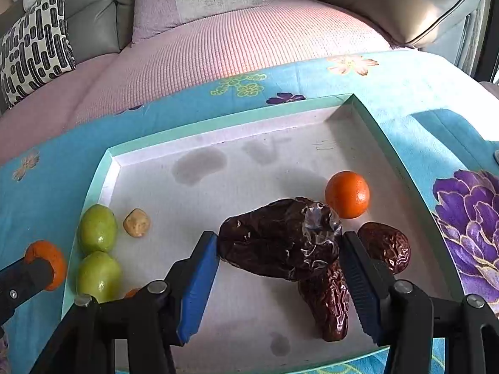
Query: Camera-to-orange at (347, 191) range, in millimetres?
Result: Around 179 millimeters
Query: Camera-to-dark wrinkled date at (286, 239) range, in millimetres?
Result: Around 100 millimeters
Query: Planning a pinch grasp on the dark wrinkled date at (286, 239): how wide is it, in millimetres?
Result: Around 34 millimeters
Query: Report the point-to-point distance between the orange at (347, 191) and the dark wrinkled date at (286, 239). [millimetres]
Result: Around 92 millimeters
